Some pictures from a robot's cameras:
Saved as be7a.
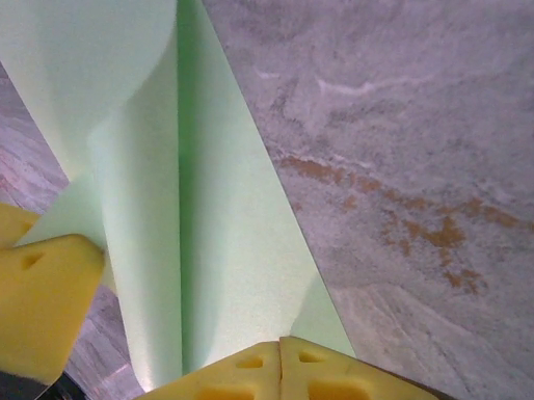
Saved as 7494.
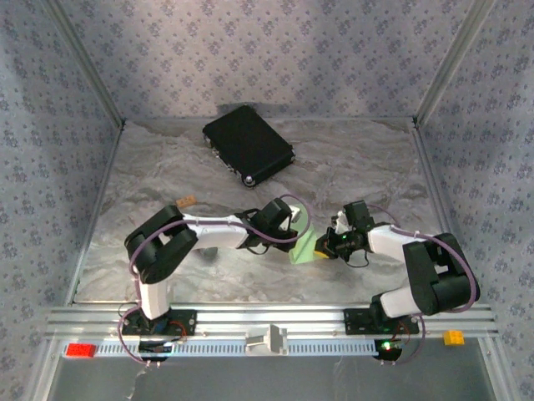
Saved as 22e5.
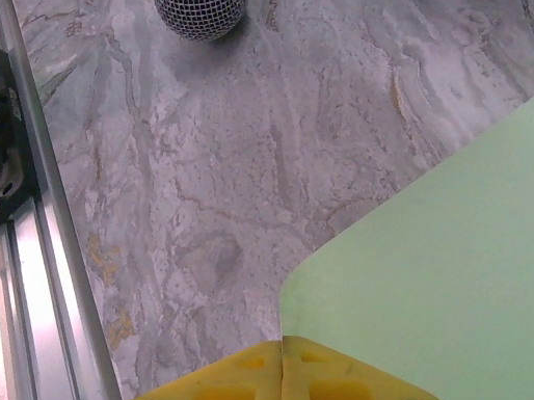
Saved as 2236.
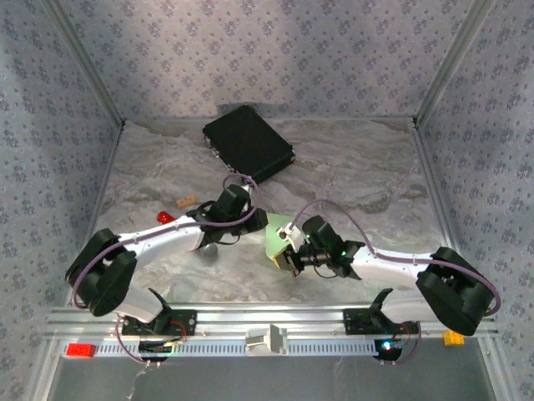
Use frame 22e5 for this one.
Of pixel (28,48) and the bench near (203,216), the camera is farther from pixel (28,48).
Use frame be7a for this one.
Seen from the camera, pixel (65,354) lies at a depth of 4.6 inches.
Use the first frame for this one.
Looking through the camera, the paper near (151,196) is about 3.5 inches away.
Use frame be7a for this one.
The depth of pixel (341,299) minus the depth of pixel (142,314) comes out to -1.6 inches.
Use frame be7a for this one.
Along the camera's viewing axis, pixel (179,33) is 2.9 inches out.
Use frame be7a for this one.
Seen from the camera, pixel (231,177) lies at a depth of 3.2 inches.
